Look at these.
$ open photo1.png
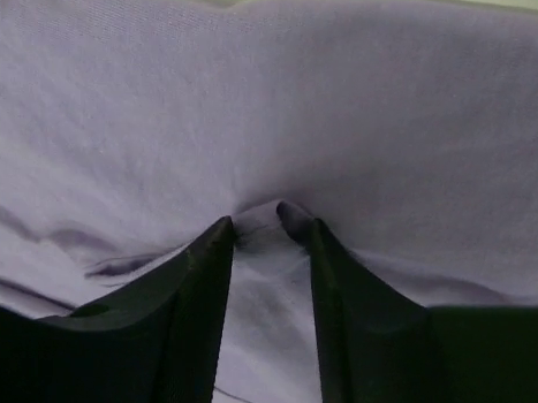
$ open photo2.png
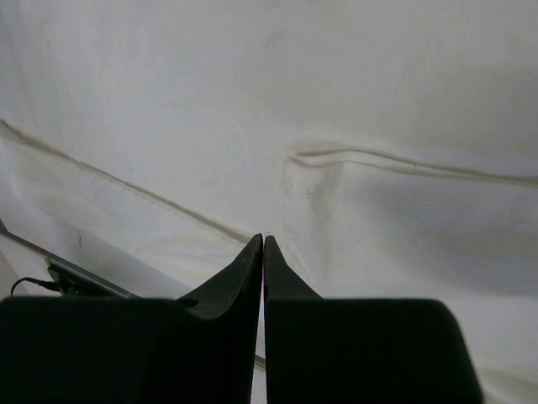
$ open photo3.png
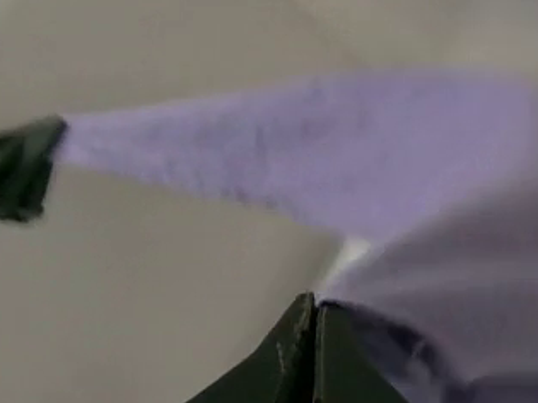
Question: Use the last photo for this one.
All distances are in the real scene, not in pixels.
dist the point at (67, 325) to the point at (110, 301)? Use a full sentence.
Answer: The distance from the point at (67, 325) to the point at (110, 301) is 6.0 centimeters.

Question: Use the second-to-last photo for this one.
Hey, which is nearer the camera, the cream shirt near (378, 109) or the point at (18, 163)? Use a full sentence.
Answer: Comparing how far the cream shirt near (378, 109) and the point at (18, 163) are from the camera, the nearer is the cream shirt near (378, 109).

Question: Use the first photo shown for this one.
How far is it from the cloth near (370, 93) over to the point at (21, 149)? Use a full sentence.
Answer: The 3D distance between the cloth near (370, 93) and the point at (21, 149) comes to 13.6 centimeters.

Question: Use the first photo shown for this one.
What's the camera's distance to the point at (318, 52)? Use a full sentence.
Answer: The point at (318, 52) appears at a camera distance of 11.2 centimeters.

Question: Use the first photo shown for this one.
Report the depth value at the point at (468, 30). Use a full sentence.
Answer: In camera coordinates, the point at (468, 30) has a depth of 9.7 centimeters.

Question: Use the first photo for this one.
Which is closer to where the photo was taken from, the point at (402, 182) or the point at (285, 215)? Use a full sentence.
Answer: For the point at (402, 182) versus the point at (285, 215), closer to the camera is the point at (402, 182).

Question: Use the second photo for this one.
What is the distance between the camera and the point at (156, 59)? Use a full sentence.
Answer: Measured from the camera, the point at (156, 59) is 22.2 centimeters away.

